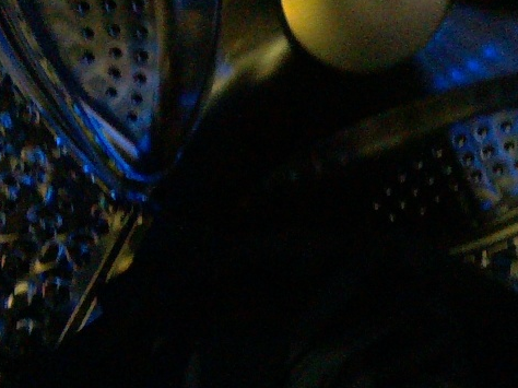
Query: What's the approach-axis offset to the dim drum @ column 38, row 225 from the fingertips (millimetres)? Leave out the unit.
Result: 157
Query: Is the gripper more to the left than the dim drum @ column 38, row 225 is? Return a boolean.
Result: False
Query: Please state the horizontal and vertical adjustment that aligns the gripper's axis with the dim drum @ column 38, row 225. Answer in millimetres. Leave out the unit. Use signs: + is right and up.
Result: [-169, -73]
